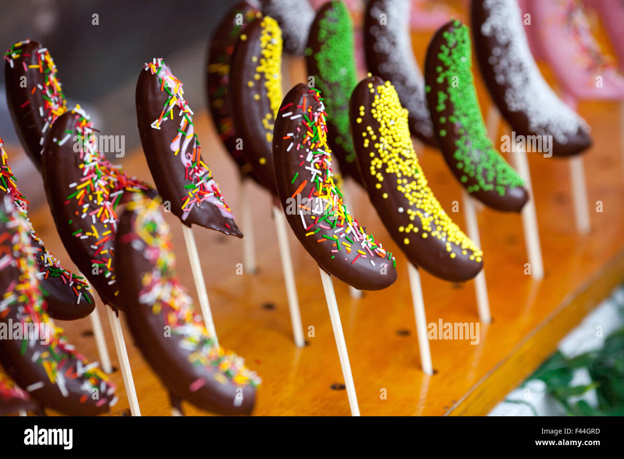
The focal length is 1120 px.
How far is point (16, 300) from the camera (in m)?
0.672
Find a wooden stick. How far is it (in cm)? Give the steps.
Position in the image: (340, 342)
Edges: (321, 268), (356, 415)
Apparent span = √((356 - 321)² + (415 - 268)²) = 151 px
Real span ≈ 10.7 cm
Distance from the camera = focal length × real span / apparent span = 1120 × 10.7 / 151 = 79.4 cm
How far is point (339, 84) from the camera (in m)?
0.889
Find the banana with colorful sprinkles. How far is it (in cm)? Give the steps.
Position in the image: (174, 313)
Edges: (122, 215), (223, 414)
Apparent span = √((223 - 122)² + (414 - 215)²) = 223 px
Real span ≈ 13.2 cm
Distance from the camera = focal length × real span / apparent span = 1120 × 13.2 / 223 = 66.3 cm
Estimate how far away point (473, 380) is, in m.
0.886
